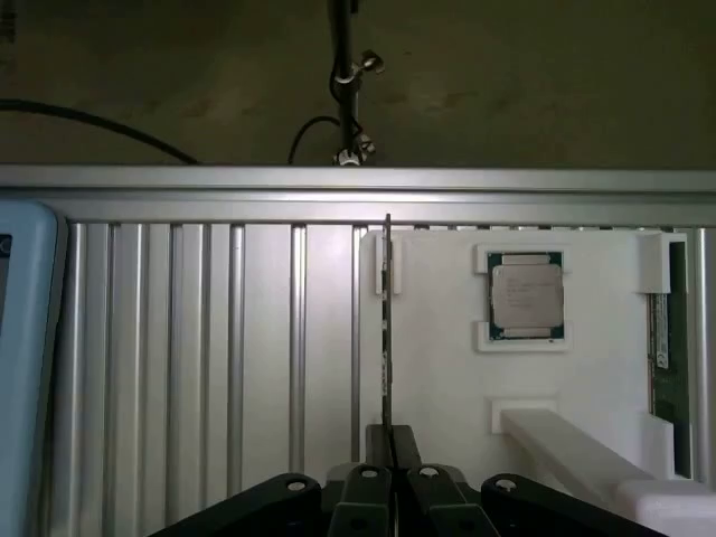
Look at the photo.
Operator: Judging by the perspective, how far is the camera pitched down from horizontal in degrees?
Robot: 86
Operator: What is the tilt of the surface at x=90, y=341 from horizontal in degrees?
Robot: 0
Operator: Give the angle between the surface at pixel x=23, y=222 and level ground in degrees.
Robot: 6
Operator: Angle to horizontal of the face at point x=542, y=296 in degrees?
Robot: 2
